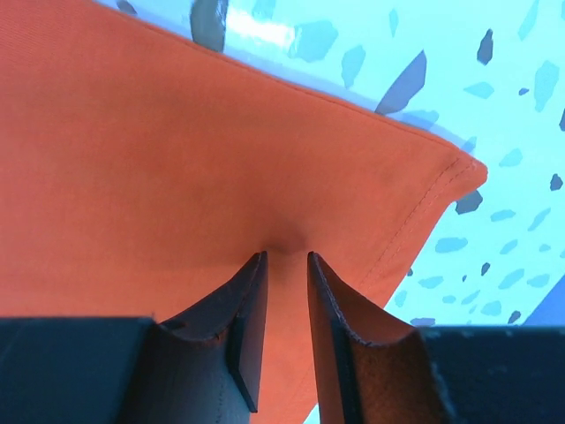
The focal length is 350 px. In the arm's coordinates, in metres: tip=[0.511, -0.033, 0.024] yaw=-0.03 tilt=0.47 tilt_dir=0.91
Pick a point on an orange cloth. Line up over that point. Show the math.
Orange cloth: pixel (160, 162)
Going straight down, the gripper lands at: (281, 249)
Error right in the picture ≈ -0.044 m
Error up in the picture ≈ 0.046 m
Picture right, in the arm's axes = (cos(yaw), sin(yaw)) = (cos(-0.03), sin(-0.03)) = (1.000, -0.030)
Picture up, in the arm's axes = (-sin(yaw), cos(yaw)) = (0.030, 1.000)
Move = error right × picture right + error up × picture up = -0.044 × (1.000, -0.030) + 0.046 × (0.030, 1.000) = (-0.043, 0.047) m
New position = tip + move = (0.511, -0.033) + (-0.043, 0.047) = (0.468, 0.014) m
Distance to move = √((-0.043)² + 0.047²) = 0.064 m
Lined up before the move (within 0.02 m)? 0.064 ≥ 0.02, so no
